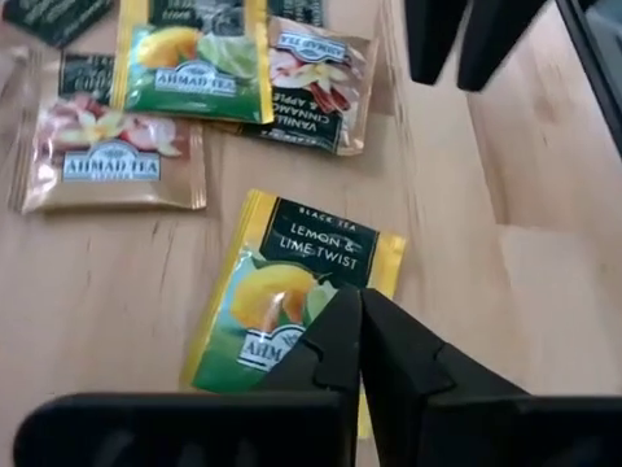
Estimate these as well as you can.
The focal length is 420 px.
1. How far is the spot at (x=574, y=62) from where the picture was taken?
I'd estimate 0.263 meters.
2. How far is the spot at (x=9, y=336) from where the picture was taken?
I'd estimate 0.131 meters.
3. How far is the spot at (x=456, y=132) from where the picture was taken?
I'd estimate 0.211 meters.
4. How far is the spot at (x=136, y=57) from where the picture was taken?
I'd estimate 0.181 meters.
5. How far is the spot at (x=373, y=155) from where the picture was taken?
I'd estimate 0.193 meters.
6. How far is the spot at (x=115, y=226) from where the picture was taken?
I'd estimate 0.153 meters.
